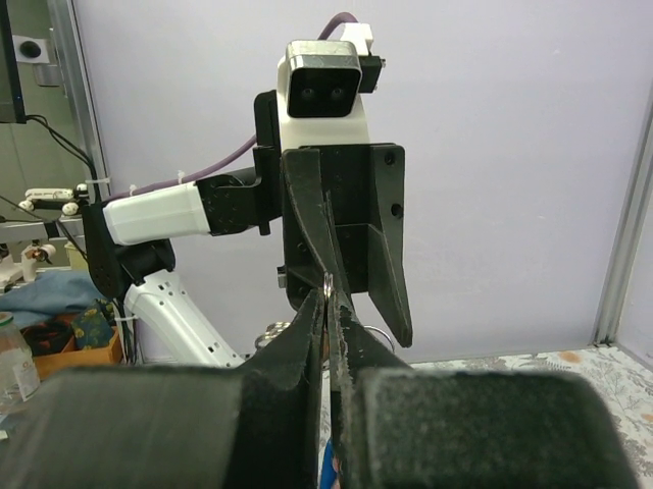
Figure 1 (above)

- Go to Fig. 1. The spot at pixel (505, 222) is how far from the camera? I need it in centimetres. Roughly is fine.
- approximately 80 cm
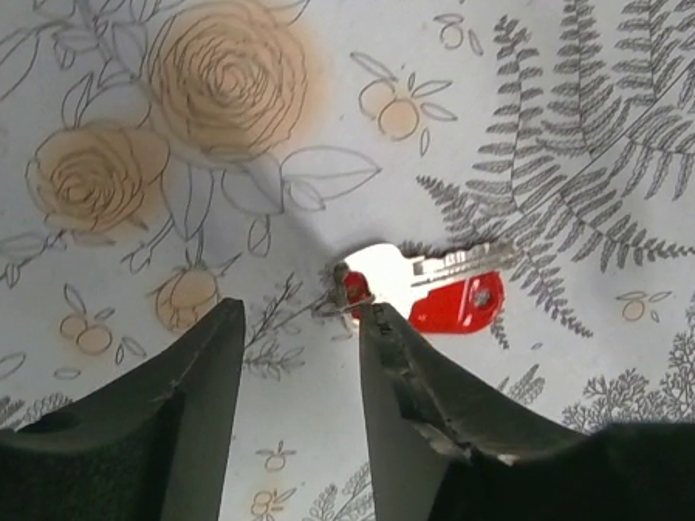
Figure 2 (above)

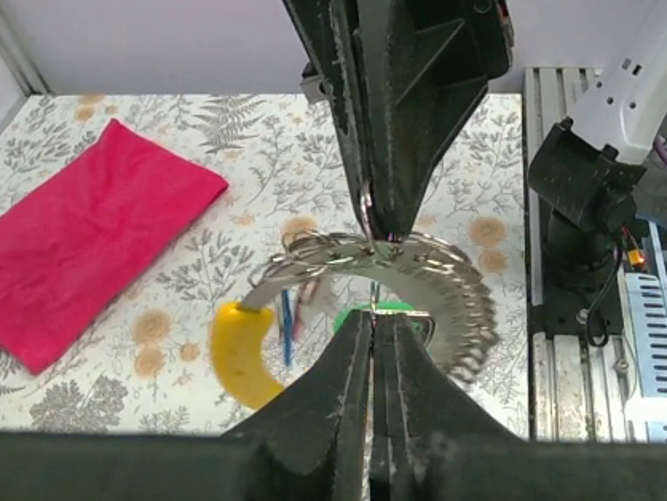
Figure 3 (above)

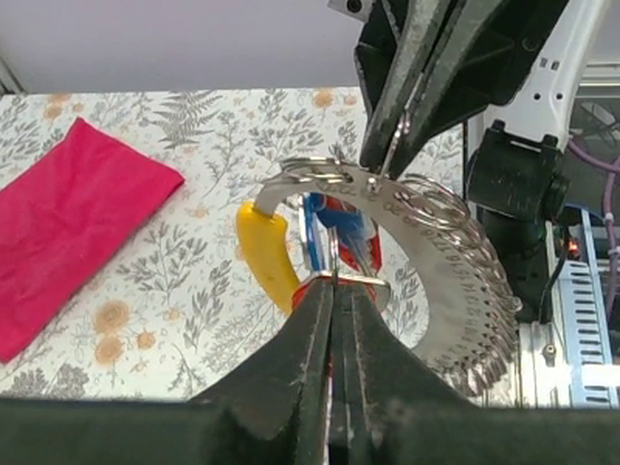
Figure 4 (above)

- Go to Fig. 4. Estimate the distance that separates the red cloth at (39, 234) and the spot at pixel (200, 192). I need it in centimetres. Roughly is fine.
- approximately 19 cm
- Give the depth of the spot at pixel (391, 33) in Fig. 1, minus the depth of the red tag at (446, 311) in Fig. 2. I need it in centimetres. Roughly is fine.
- 49 cm
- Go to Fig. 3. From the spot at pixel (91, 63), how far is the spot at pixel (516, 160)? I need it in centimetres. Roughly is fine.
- approximately 63 cm
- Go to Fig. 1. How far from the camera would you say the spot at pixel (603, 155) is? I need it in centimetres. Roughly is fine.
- approximately 77 cm
